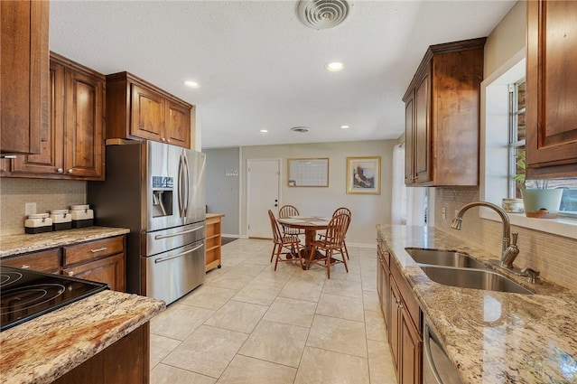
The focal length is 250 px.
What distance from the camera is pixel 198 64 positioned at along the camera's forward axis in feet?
7.07

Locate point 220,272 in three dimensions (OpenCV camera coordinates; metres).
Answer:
(-1.00, 1.19, 3.70)

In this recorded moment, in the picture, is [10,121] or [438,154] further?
[438,154]

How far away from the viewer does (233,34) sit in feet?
5.69

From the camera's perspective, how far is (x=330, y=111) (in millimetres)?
3391

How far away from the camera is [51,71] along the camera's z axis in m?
2.01

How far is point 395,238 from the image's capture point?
215 centimetres

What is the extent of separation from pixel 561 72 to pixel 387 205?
4.76 meters

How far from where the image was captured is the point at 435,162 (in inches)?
72.9

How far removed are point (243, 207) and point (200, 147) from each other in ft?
9.74

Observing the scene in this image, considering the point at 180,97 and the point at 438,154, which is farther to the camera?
the point at 180,97

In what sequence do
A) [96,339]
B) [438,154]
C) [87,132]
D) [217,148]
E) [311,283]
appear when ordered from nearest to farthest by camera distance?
[96,339]
[438,154]
[87,132]
[311,283]
[217,148]

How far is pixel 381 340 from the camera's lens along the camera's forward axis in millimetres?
2068

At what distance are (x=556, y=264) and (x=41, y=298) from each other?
2039 millimetres

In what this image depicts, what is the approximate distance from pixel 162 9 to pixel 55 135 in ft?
4.80

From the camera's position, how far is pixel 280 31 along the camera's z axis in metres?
1.69

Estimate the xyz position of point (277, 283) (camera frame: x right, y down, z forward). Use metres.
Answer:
(-0.14, 1.21, 3.30)

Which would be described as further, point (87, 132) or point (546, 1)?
point (87, 132)

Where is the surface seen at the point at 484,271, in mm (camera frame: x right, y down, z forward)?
(1071, 434, 1360)

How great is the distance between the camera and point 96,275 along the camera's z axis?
206 centimetres

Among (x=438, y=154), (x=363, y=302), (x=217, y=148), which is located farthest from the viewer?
(x=217, y=148)

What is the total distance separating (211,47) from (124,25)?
56 cm

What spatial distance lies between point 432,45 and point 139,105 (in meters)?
2.65
